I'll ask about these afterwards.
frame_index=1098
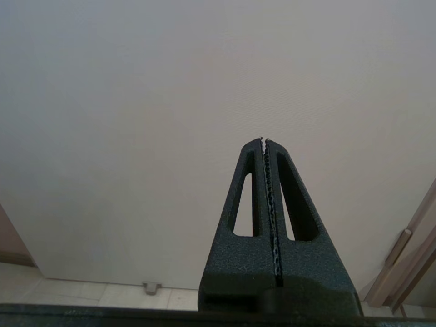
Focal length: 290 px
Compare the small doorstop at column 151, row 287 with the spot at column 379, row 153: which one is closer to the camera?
The spot at column 379, row 153
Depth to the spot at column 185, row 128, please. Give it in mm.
Around 520 mm
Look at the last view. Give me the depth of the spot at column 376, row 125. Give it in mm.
Around 470 mm
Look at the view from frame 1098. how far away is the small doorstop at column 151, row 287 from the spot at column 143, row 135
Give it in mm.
Around 493 mm
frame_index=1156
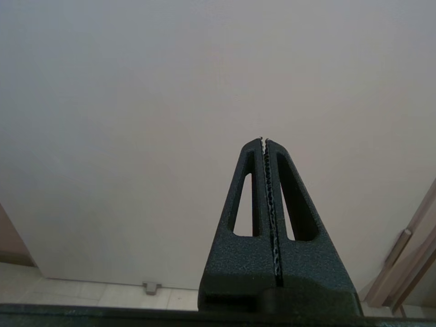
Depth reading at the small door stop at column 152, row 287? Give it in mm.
Around 810 mm
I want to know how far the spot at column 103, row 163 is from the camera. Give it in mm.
Around 591 mm
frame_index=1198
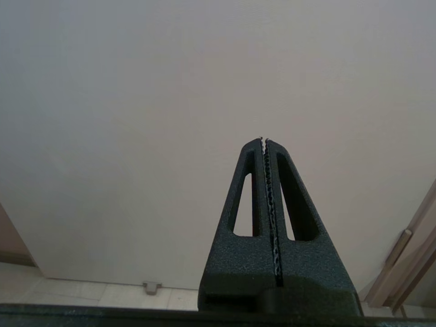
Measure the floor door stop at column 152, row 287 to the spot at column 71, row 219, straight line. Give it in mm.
Around 285 mm
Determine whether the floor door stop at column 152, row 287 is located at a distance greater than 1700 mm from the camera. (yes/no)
No
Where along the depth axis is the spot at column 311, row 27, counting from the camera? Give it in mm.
Around 399 mm
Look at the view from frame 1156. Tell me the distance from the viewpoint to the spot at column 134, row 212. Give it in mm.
Around 665 mm
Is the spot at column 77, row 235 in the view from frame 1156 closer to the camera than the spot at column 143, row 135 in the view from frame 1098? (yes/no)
No
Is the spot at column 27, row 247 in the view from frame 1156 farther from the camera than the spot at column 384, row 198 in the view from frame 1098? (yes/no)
Yes
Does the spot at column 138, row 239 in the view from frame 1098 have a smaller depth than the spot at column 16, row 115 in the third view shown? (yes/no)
No
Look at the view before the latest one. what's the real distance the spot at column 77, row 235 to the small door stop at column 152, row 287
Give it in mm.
Around 243 mm
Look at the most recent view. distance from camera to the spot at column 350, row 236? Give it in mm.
Around 632 mm
